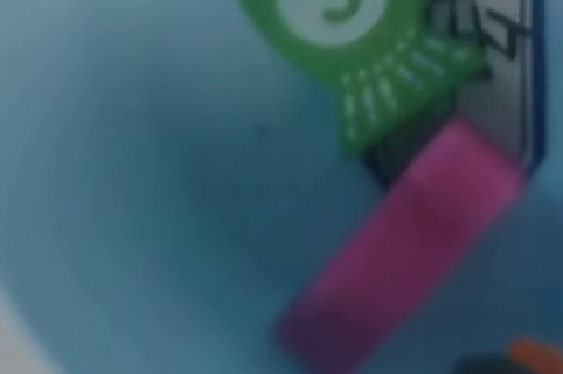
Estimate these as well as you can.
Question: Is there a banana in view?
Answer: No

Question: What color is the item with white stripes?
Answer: Green

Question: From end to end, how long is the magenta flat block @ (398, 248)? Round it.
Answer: 0.04 meters

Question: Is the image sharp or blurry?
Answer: Blurry

